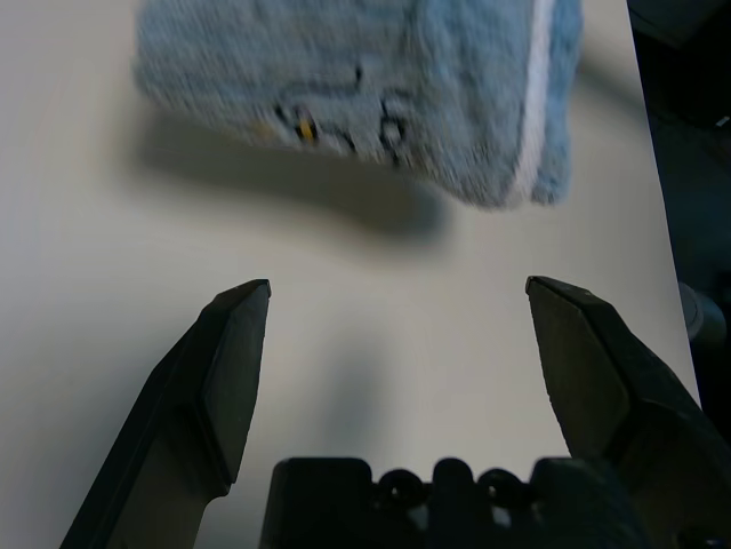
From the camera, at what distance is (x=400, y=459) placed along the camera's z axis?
18.1cm

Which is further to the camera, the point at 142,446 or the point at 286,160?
the point at 286,160

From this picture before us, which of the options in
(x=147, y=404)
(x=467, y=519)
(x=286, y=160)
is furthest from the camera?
(x=286, y=160)

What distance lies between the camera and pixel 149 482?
6.5cm

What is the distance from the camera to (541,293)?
0.370ft

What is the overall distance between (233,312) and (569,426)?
76 mm

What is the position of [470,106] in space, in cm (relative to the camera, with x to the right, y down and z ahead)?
(3.5, -5.8, 15.3)

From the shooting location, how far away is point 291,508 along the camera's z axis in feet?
0.184

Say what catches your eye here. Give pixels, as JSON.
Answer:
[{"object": "rag", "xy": [378, 80]}]

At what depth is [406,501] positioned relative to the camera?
0.059 m

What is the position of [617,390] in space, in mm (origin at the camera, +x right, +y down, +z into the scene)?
(44, 20, 79)

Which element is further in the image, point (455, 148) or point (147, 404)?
point (455, 148)

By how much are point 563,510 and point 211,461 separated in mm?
59

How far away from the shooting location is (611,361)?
8.1 centimetres

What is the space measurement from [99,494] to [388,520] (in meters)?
0.039

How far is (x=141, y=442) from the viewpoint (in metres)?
0.067

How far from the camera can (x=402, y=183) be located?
0.259 metres
